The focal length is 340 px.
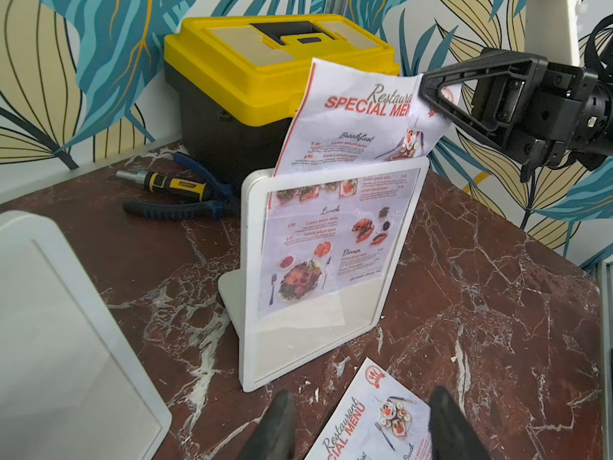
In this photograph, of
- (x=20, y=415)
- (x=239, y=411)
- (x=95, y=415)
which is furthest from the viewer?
(x=239, y=411)

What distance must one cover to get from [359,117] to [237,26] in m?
0.336

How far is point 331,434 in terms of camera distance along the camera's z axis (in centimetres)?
33.6

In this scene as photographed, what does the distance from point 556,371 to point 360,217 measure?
0.375 metres

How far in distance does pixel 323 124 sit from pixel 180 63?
12.18 inches

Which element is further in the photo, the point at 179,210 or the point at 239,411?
the point at 179,210

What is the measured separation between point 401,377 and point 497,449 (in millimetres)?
122

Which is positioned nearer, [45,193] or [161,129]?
[45,193]

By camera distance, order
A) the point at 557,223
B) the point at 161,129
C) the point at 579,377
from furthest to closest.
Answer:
the point at 557,223 > the point at 161,129 > the point at 579,377

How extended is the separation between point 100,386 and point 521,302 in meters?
0.533

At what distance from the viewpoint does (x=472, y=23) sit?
22.31 inches

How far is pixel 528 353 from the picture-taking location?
0.437m

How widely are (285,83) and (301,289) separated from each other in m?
0.240

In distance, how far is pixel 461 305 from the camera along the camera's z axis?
0.470 metres

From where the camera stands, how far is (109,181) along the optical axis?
0.490 meters

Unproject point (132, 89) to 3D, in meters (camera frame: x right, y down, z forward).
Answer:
(-0.240, -0.188, 0.513)

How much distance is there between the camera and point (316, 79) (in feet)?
0.605

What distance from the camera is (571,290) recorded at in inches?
21.07

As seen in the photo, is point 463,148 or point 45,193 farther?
point 463,148

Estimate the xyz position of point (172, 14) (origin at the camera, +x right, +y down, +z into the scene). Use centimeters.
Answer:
(-18.3, -28.4, 49.2)

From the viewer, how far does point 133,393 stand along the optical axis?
274mm

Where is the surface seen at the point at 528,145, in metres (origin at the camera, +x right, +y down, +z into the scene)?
(0.162, -0.058, 0.220)

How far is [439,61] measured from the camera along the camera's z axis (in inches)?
25.04
